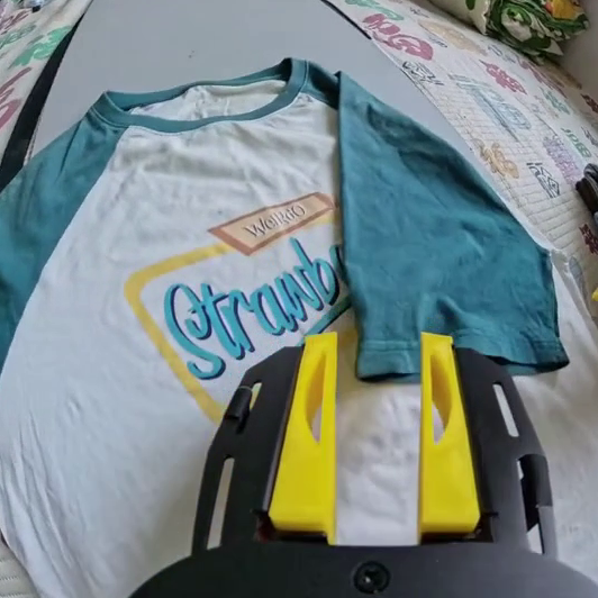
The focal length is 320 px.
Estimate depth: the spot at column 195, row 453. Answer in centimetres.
Depth: 22.9 cm.
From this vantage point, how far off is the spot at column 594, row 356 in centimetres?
About 30.9 cm from the camera.
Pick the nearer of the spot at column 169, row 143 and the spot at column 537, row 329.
Looks like the spot at column 537, row 329.
